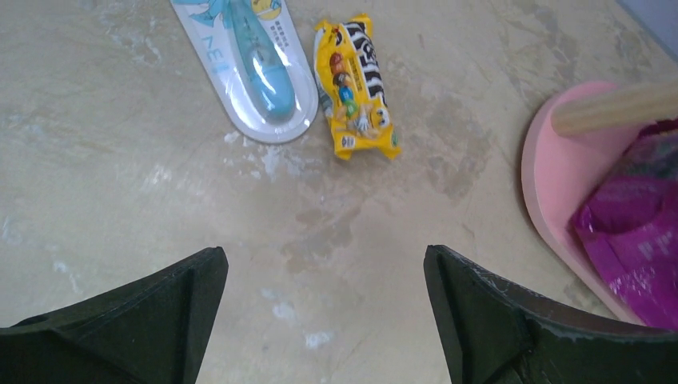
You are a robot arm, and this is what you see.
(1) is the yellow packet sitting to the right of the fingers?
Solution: Yep.
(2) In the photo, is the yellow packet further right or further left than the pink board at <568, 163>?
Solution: Left.
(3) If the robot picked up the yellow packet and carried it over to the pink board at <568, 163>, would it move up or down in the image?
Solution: Down.
